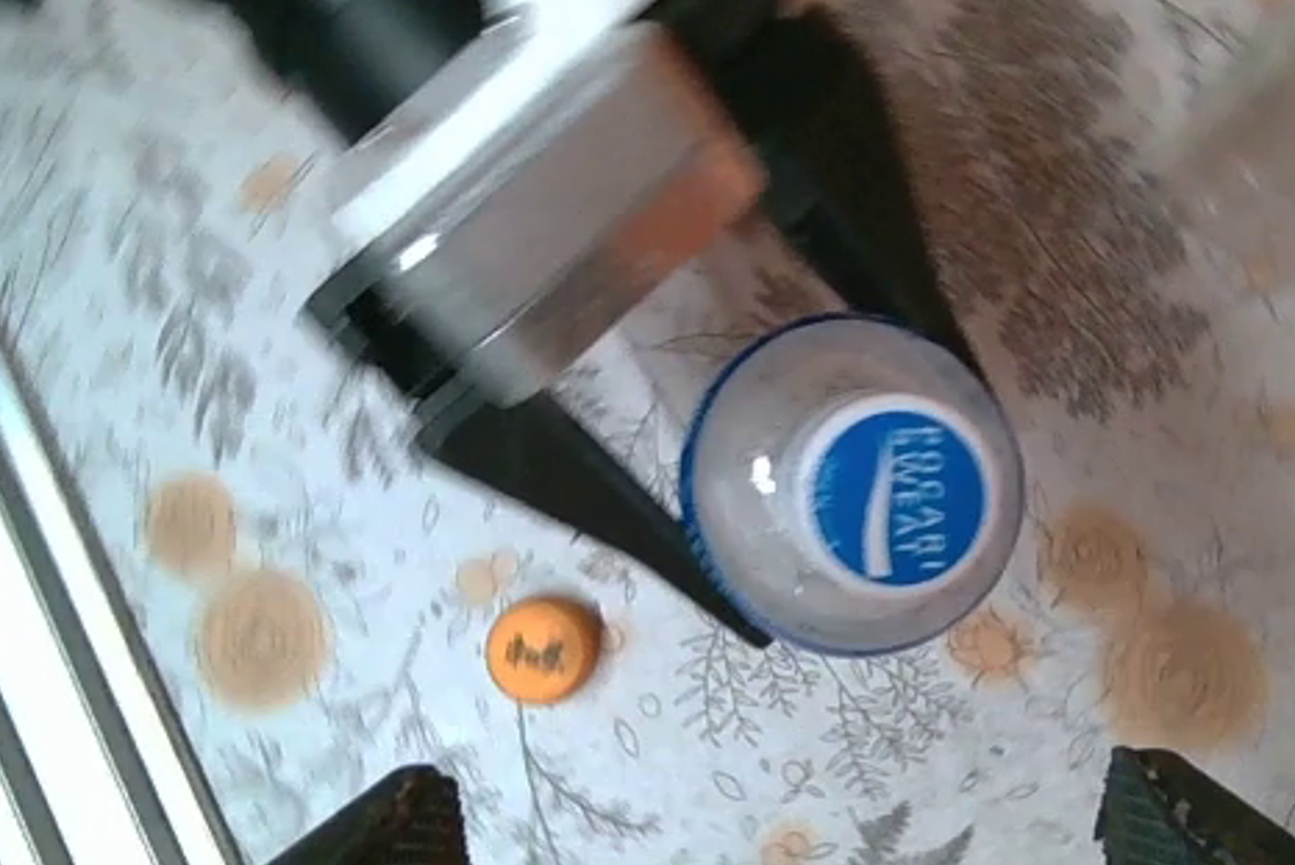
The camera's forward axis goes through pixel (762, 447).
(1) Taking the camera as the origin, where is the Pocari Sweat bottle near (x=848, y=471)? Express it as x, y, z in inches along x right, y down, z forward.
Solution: (0.5, 0.1, 6.2)
